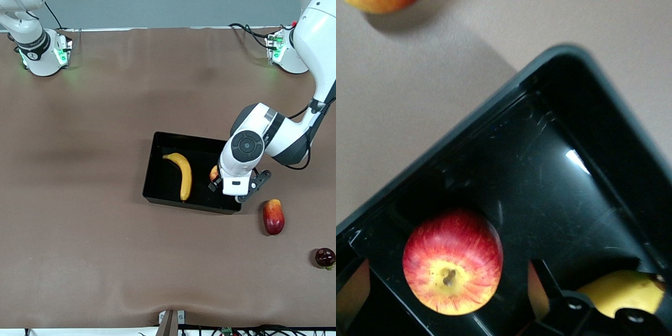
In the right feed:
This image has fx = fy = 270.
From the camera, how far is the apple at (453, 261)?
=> 18 centimetres
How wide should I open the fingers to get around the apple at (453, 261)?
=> 7 centimetres
